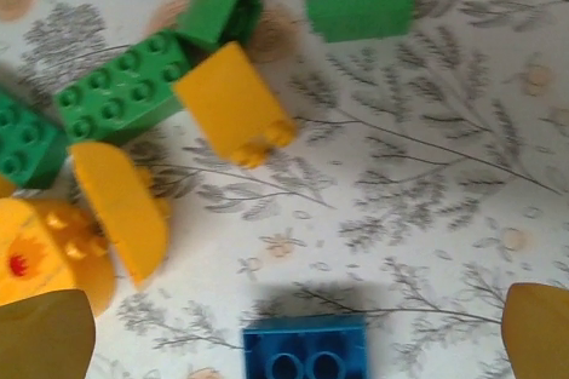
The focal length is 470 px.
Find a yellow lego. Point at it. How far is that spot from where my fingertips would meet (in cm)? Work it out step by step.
Where the fingertips would meet: at (298, 310), depth ≈ 9.3 cm
Yellow lego: at (225, 95), depth ≈ 19.0 cm
Ahead = object depth - fingertip depth = 19.0 - 9.3 = 9.7 cm
Right of the fingertips ≈ -2.8 cm
Down from the fingertips ≈ -5.0 cm
Distance = sqrt(ahead^2 + right^2 + down^2) = sqrt(9.7^2 + (-2.8)^2 + (-5.0)^2) = 11.3 cm
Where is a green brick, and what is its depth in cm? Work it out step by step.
Pixel: (115, 103)
Edges: (66, 133), (187, 59)
Size in the image = sqrt((187 - 66)^2 + (133 - 59)^2) = 142 px
True size ≈ 6.4 cm
Distance = focal length * true size / size in the image = 470 * 6.4 / 142 = 21.2 cm
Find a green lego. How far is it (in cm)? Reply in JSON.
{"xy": [24, 145], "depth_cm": 21.7}
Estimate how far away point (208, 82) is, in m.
0.192
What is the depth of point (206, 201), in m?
0.218
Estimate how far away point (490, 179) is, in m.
0.196
